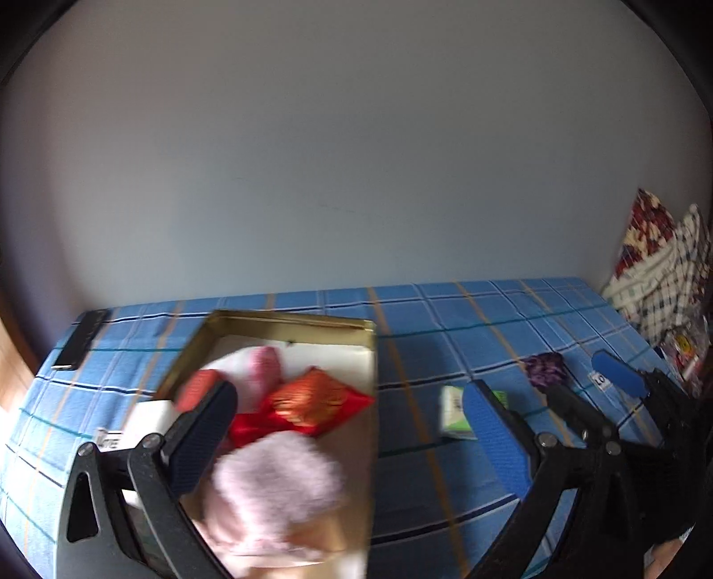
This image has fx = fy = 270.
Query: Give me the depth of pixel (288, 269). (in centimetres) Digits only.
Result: 42.4
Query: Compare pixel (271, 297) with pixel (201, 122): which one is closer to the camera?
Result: pixel (201, 122)
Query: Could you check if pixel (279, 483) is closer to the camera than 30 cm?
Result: Yes
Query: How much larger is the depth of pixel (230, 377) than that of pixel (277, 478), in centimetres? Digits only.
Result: 7.9
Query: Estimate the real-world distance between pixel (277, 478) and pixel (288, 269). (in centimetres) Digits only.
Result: 33.4
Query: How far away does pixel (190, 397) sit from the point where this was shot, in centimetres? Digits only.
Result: 19.1
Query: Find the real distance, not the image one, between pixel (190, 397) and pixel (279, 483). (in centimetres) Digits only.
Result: 11.3
